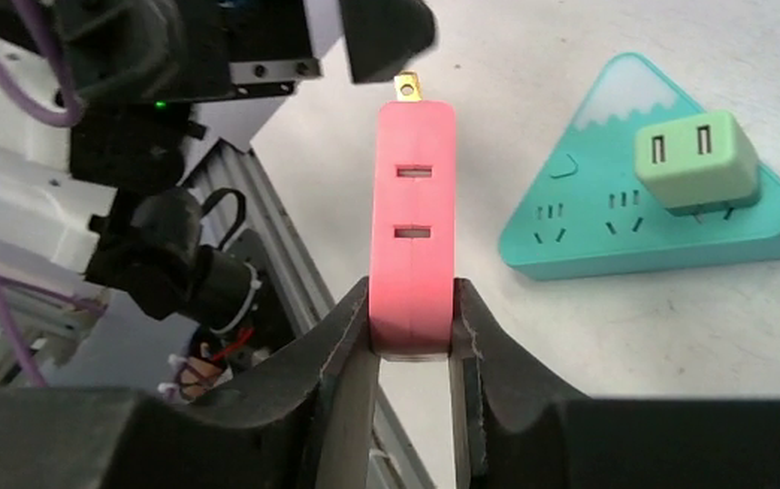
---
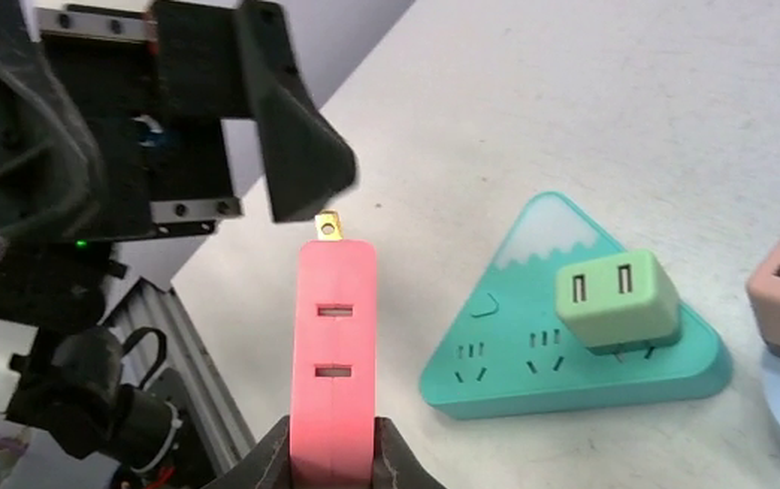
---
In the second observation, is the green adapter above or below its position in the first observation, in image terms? Below
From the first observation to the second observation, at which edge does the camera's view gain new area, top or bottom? Top
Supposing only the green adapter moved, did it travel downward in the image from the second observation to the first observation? No
